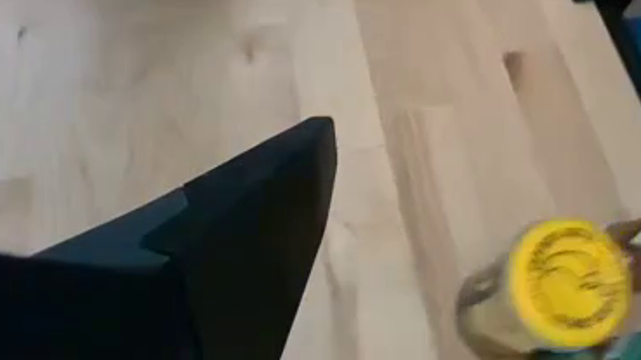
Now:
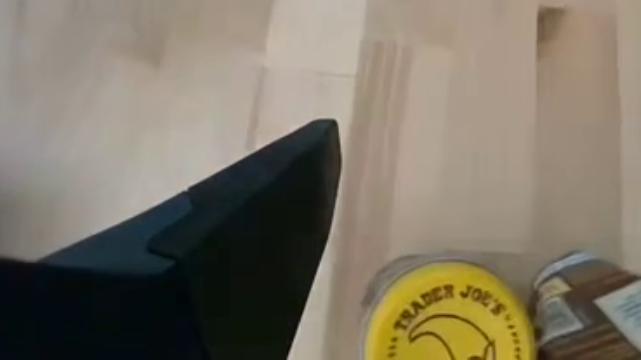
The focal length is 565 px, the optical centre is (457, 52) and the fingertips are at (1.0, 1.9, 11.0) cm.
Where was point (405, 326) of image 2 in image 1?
[538, 268]
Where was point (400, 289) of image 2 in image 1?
[523, 244]
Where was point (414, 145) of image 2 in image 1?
[450, 182]
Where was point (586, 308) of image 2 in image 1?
[628, 247]
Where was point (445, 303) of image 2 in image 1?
[555, 244]
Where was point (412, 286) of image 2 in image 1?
[530, 240]
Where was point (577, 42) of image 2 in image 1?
[538, 72]
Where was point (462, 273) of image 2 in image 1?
[560, 221]
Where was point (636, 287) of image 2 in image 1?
out of view
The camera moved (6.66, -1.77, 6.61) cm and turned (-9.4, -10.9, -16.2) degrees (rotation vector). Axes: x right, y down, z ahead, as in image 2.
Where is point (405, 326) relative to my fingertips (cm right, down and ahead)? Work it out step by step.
Match in image 1: (538, 268)
Lens distortion: small
With the camera's turn undone = (538, 268) rotated by (9.4, 10.9, 16.2) degrees = (593, 202)
Shift in x = 593 - 405 = 188 px
Pixels from centre = 593 - 457 = 136 px
Depth = (focal length * move right - pixels from centre * move ahead) / shift = (565 * 6.66 - 136 * 6.61) / 188 = (3762.9 - 898.96) / 188 = 2863.94 / 188 = 15.2 cm
Right of the camera = (x - centre x) * depth / focal length = (405 - 457) * 15.2 / 565 = -1.4 cm
Down from the camera = (y - centre y) * depth / focal length = (326 - 52) * 15.2 / 565 = 7.4 cm
Offset = (right, down, depth) - fingertips = (-1.4, 7.4, 15.2) - (1.0, 1.9, 11.0) = (-2.4, 5.5, 4.2) cm
Between the fingers? no
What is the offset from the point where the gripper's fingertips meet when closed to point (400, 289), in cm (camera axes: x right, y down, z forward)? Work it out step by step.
Match in image 1: (523, 244)
Lens distortion: small
With the camera's turn undone = (523, 244) rotated by (9.4, 10.9, 16.2) degrees = (585, 176)
Shift in x = 585 - 400 = 185 px
Pixels from centre = 585 - 457 = 128 px
Depth = (focal length * move right - pixels from centre * move ahead) / shift = (565 * 6.66 - 128 * 6.61) / 185 = (3762.9 - 846.08) / 185 = 2916.82 / 185 = 15.8 cm
Right of the camera = (x - centre x) * depth / focal length = (400 - 457) * 15.8 / 565 = -1.6 cm
Down from the camera = (y - centre y) * depth / focal length = (289 - 52) * 15.8 / 565 = 6.6 cm
Offset = (right, down, depth) - fingertips = (-1.6, 6.6, 15.8) - (1.0, 1.9, 11.0) = (-2.6, 4.7, 4.8) cm
Between the fingers? no
